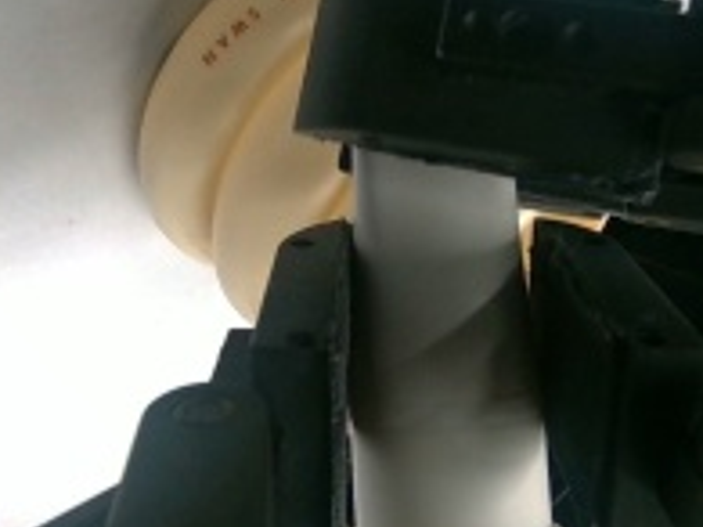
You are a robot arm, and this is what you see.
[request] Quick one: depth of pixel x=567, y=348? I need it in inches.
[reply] 3.2 inches.
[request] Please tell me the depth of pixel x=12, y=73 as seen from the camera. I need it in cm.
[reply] 17.1 centimetres or so.
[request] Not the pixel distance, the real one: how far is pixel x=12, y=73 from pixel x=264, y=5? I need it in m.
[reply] Around 0.058 metres, point to point.
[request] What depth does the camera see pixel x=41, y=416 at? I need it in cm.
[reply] Its depth is about 25.8 centimetres.
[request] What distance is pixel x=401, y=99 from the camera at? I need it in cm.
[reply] Pixel x=401, y=99 sits about 7.8 centimetres away.
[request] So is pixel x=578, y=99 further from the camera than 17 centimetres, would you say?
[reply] nope
